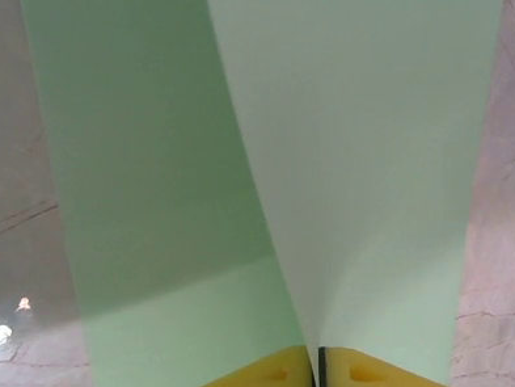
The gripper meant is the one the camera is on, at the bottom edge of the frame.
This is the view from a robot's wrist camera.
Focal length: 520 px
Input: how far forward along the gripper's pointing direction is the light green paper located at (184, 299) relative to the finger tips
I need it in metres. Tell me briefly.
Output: Still 0.019 m.
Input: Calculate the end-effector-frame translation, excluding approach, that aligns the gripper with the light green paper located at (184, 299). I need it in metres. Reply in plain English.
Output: Needs 0.029 m to the left and 0.001 m up to point at the light green paper located at (184, 299).
